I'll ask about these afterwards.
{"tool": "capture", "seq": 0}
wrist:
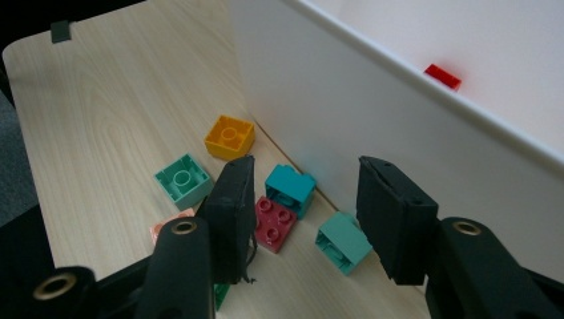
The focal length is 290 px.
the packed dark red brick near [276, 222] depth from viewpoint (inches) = 8.3
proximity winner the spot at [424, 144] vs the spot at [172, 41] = spot at [424, 144]
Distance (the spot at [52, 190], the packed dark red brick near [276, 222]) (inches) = 7.4
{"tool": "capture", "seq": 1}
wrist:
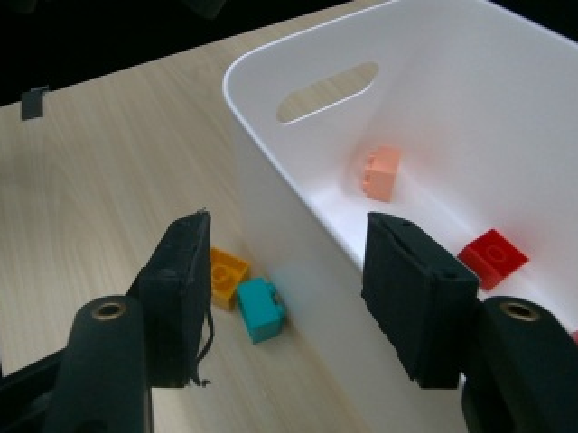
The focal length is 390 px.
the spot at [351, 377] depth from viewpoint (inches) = 8.5
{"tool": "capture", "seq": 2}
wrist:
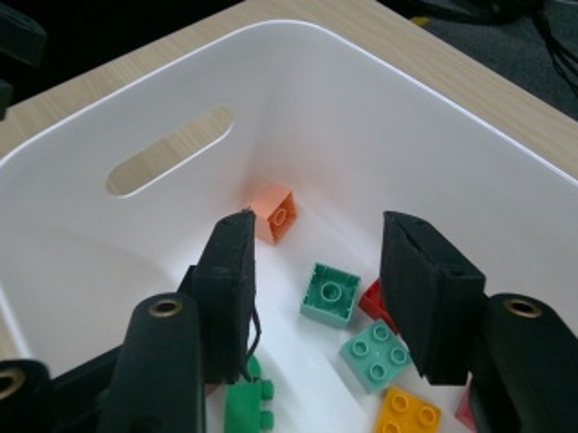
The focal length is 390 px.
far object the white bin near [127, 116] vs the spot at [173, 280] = spot at [173, 280]
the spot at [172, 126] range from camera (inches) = 8.3
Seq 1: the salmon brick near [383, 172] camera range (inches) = 12.3
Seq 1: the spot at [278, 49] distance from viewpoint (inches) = 8.5
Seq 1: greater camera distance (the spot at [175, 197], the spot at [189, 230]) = spot at [175, 197]
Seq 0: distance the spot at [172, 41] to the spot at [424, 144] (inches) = 13.2
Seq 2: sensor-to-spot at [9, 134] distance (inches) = 14.5
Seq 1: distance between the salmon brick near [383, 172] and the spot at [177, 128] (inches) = 8.0
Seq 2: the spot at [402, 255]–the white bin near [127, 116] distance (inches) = 6.1
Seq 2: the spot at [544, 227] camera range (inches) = 6.7
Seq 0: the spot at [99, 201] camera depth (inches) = 9.1
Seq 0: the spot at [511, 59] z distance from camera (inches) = 8.9
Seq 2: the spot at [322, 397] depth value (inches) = 9.5
